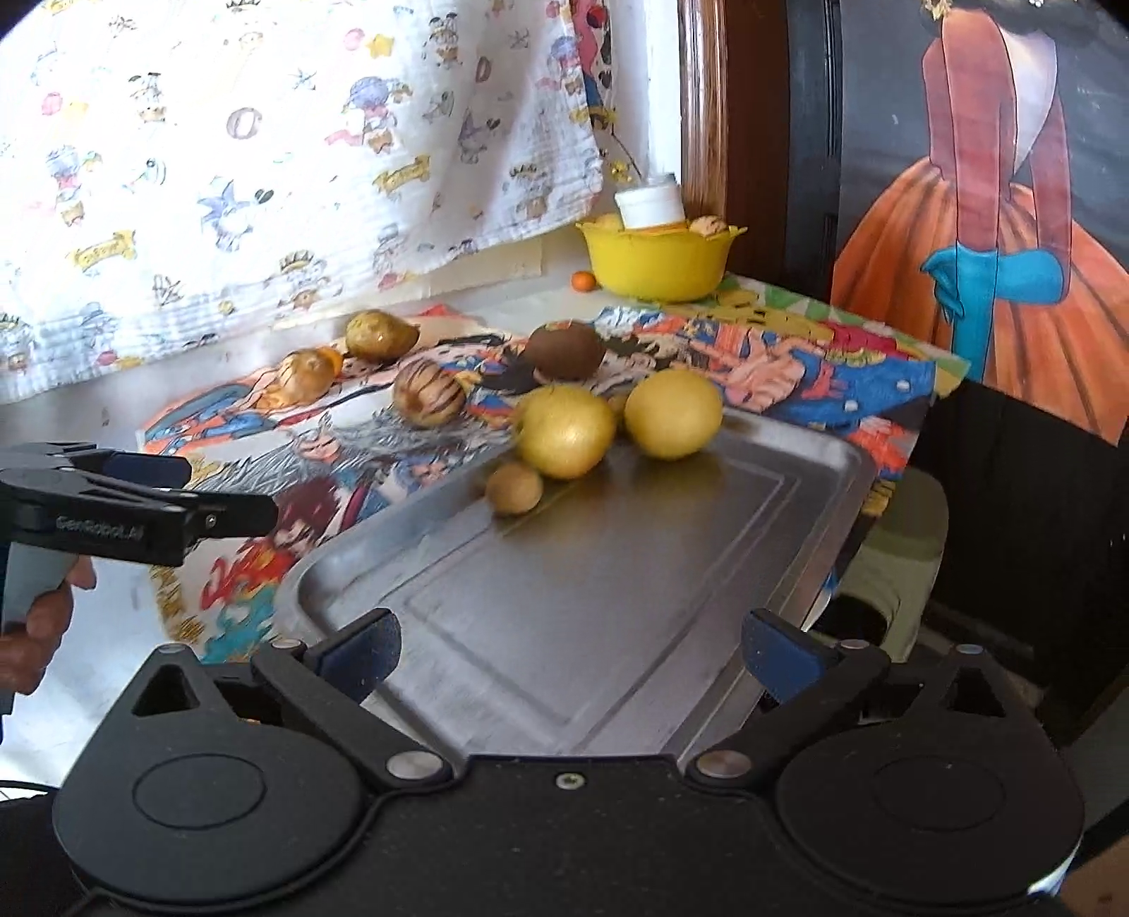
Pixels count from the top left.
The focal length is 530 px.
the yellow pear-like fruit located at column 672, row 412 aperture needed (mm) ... 61
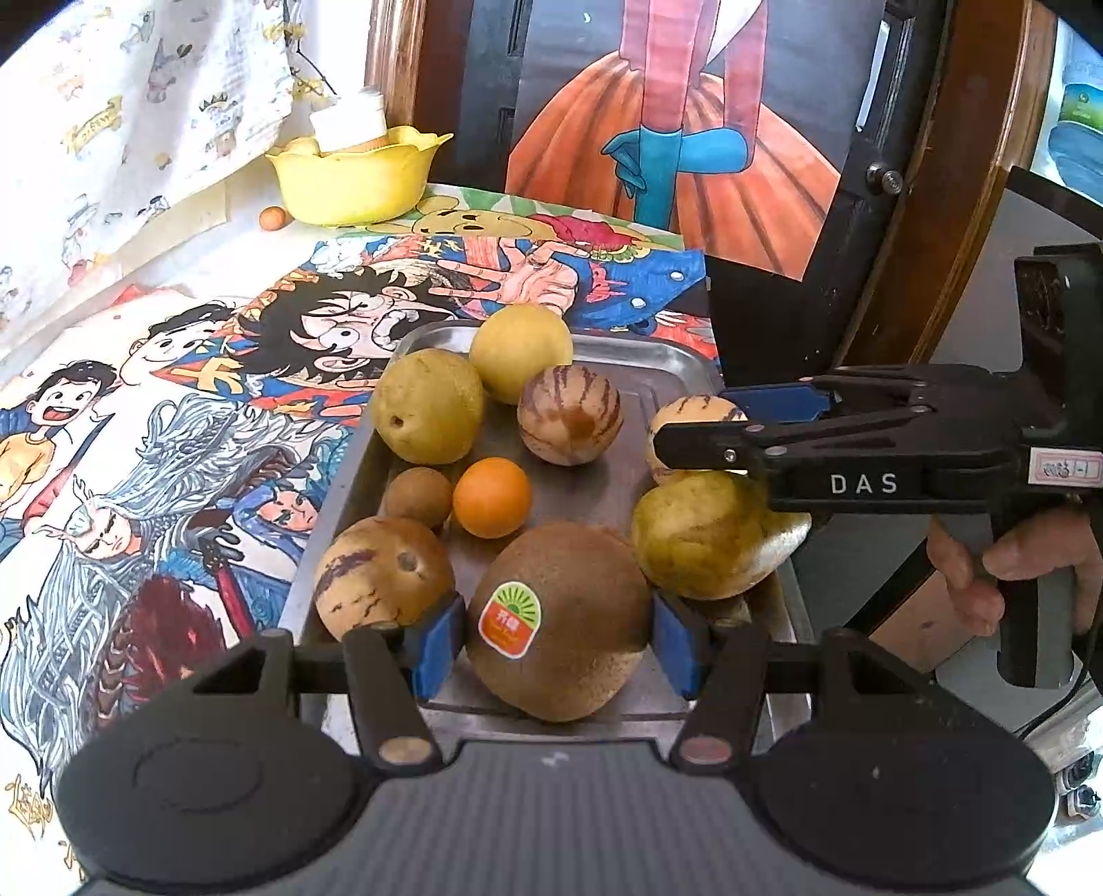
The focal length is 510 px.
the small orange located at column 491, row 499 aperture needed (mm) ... 32
